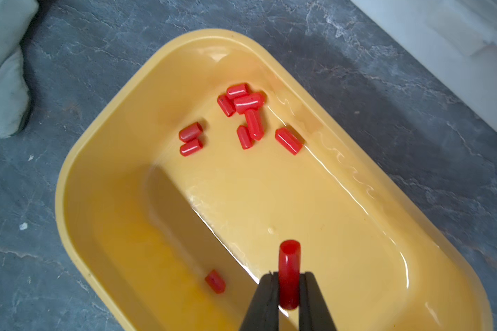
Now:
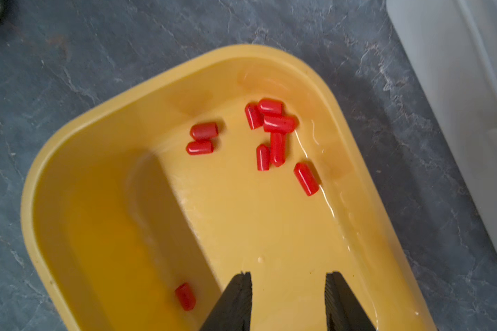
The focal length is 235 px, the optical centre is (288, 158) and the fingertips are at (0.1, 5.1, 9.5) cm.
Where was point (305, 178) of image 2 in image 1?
[287, 140]
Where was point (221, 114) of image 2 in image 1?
[200, 114]
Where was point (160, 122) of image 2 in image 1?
[153, 137]
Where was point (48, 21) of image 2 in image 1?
[61, 95]
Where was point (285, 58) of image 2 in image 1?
[215, 32]
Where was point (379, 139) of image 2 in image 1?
[347, 82]
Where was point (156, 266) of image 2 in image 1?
[183, 260]
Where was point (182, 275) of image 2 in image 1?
[207, 263]
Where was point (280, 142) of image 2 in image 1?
[254, 117]
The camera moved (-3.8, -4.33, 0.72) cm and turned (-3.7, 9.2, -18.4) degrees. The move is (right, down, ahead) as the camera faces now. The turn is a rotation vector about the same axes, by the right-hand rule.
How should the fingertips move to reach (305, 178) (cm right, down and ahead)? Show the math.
Same point in image 1: (287, 140)
Lens distortion: small
Without the rotation = (287, 140) rotated by (3.7, -9.2, 18.4) degrees = (258, 119)
Parallax in y = 119 - 178 = -59 px
Pixels from centre = 119 - 158 = -39 px
Depth = (focal length × move down - pixels from centre × move ahead) / parallax = (235 × (-4.33) - (-39) × 0.72) / (-59) = (-1017.55 - (-28.08)) / (-59) = -989.47 / (-59) = 16.8 cm
Right of the camera = (x - centre x) × depth / focal length = (305 - 288) × 16.8 / 235 = 1.2 cm
Down from the camera = (y - centre y) × depth / focal length = (178 - 158) × 16.8 / 235 = 1.4 cm
From the fingertips = (right, down, depth) - fingertips = (1.2, 1.4, 16.8) - (0.1, 5.1, 9.5) = (1.1, -3.7, 7.3) cm
If I closed now, would that point be between the fingertips? no
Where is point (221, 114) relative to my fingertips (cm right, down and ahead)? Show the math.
Same point in image 1: (200, 114)
Lens distortion: small
Without the rotation = (200, 114) rotated by (3.7, -9.2, 18.4) degrees = (176, 60)
Parallax in y = 60 - 114 = -54 px
Pixels from centre = 60 - 158 = -98 px
Depth = (focal length × move down - pixels from centre × move ahead) / parallax = (235 × (-4.33) - (-98) × 0.72) / (-54) = (-1017.55 - (-70.56)) / (-54) = -946.99 / (-54) = 17.5 cm
Right of the camera ≈ -5.0 cm
Down from the camera ≈ -3.1 cm
From the fingertips = (right, down, depth) - fingertips = (-5.0, -3.1, 17.5) - (0.1, 5.1, 9.5) = (-5.1, -8.2, 8.0) cm
If I closed now, would that point be between the fingertips? no
